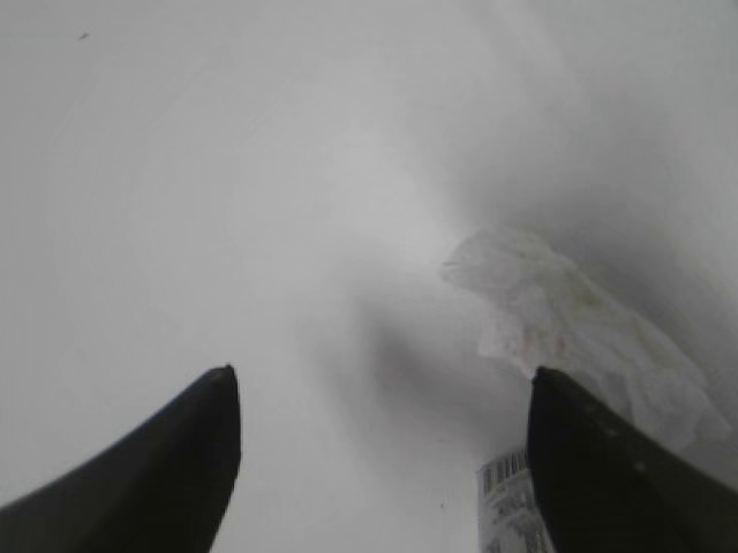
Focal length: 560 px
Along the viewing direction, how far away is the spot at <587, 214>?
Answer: 18.7 cm.
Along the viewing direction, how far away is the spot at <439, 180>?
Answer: 19.6 cm.
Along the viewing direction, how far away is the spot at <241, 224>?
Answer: 21.3 cm.
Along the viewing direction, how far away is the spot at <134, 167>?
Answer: 22.0 cm.
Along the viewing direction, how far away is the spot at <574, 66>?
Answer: 18.4 cm.
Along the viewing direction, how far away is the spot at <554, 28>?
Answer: 18.5 cm.
